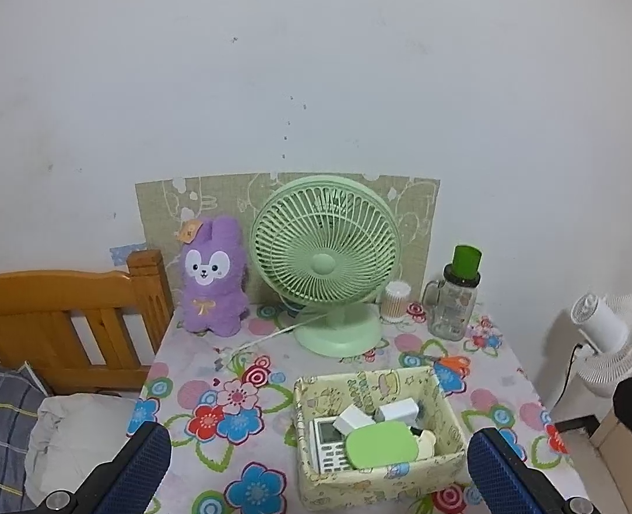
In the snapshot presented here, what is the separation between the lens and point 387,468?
32.6cm

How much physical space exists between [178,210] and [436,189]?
20.14 inches

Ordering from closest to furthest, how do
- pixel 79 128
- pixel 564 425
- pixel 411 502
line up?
pixel 411 502, pixel 79 128, pixel 564 425

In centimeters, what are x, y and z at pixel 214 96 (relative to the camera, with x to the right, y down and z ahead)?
(-17.7, -29.4, 58.2)

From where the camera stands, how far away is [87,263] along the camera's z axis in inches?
27.67

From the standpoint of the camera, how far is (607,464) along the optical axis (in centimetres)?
97.3

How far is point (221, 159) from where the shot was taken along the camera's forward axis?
2.089 feet

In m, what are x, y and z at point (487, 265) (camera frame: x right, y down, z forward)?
(0.396, 0.007, 0.767)

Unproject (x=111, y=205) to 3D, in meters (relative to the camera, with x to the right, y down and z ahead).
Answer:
(-0.418, -0.123, 0.653)

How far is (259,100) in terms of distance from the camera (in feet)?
1.94

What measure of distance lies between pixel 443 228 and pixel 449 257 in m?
0.07

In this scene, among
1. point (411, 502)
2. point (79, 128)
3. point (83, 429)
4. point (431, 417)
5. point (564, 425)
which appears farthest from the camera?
point (564, 425)

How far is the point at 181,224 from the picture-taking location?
2.254 feet

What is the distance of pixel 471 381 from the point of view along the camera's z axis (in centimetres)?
56.6

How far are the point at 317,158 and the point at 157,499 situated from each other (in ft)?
2.01

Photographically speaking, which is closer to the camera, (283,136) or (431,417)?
(431,417)

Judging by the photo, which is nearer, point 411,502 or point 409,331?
point 411,502

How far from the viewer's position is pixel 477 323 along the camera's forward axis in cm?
72.3

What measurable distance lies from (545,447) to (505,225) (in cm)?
47.8

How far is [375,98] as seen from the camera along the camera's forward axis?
0.60 m

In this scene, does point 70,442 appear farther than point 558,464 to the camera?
Yes

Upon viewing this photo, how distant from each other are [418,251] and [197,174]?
0.47 metres

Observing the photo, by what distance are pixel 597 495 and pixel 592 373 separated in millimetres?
803
